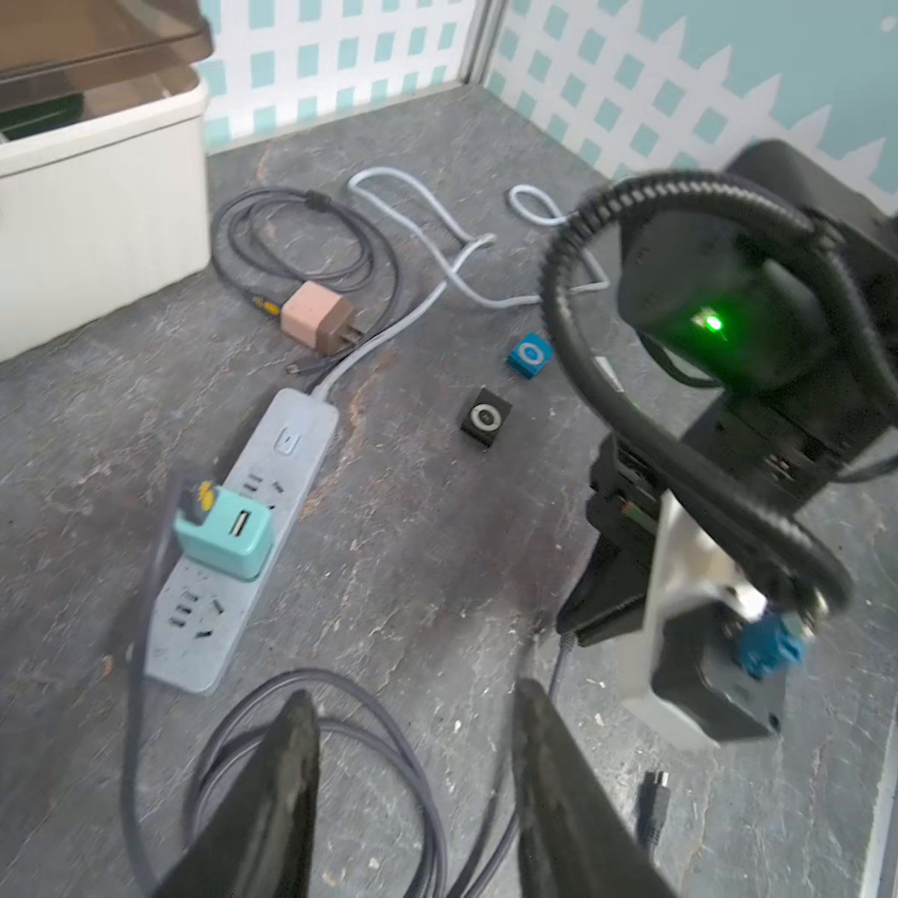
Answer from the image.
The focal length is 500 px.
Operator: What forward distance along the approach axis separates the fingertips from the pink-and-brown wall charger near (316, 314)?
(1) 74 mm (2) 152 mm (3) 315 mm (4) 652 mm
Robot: (3)
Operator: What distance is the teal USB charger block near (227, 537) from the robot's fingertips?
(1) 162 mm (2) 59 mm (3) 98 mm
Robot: (1)
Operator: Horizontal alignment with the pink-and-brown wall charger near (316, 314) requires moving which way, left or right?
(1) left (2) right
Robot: (1)
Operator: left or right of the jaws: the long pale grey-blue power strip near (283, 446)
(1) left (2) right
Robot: (1)
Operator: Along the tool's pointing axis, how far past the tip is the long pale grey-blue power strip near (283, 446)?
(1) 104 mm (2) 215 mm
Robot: (2)
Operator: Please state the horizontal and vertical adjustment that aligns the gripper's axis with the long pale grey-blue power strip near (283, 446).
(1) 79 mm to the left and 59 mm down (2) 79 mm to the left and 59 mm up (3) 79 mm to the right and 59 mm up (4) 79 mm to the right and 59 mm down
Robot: (1)
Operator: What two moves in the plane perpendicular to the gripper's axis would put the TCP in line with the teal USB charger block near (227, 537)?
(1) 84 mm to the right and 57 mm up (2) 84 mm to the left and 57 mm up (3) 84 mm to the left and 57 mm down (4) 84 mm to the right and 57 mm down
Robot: (3)
